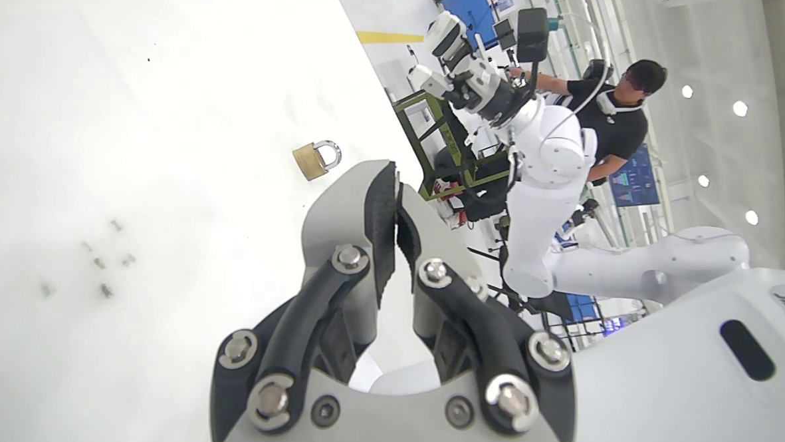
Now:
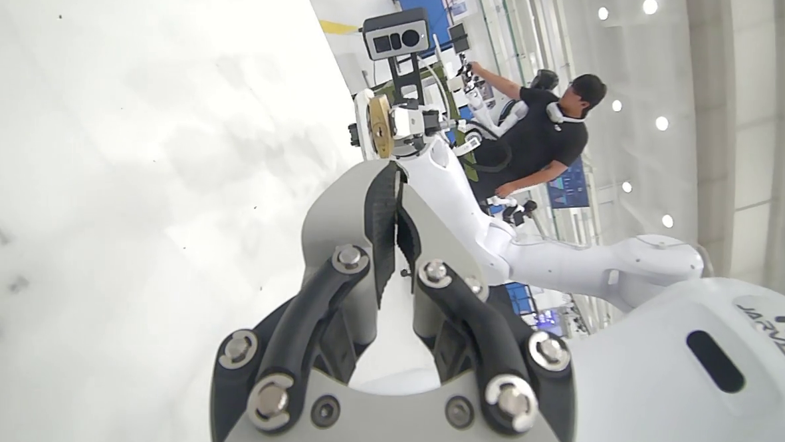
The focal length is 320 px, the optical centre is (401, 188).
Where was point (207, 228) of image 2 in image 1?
[259, 221]
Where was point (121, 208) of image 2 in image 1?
[193, 204]
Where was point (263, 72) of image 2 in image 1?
[306, 87]
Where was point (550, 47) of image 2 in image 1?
[606, 34]
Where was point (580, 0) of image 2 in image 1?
out of view
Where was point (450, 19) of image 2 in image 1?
[495, 16]
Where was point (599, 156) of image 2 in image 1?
[670, 148]
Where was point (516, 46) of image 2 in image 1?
[569, 37]
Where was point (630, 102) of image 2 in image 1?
[702, 87]
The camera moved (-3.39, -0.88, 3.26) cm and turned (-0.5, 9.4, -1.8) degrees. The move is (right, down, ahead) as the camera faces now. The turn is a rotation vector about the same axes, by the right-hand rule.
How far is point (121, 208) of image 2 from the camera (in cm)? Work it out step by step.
In image 1: (193, 204)
Lens distortion: too large to triangulate
Depth ~ 21.3 cm
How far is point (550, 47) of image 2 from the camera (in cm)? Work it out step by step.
In image 1: (606, 34)
Lens distortion: too large to triangulate
Depth ~ 511.7 cm
